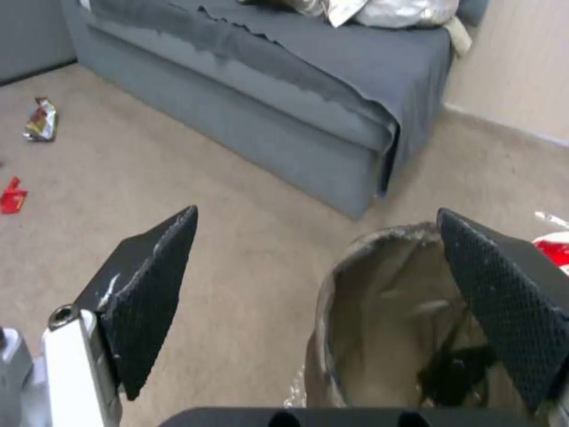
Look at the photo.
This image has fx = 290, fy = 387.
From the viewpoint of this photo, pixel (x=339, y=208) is 77.1 cm away.
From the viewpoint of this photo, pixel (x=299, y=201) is 81.0 cm away.
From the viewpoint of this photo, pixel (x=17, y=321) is 56.1 cm away.
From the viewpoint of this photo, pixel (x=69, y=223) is 72.6 cm away.
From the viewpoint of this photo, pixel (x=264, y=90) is 73.0 cm away.
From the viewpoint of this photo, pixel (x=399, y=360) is 42.8 cm away.
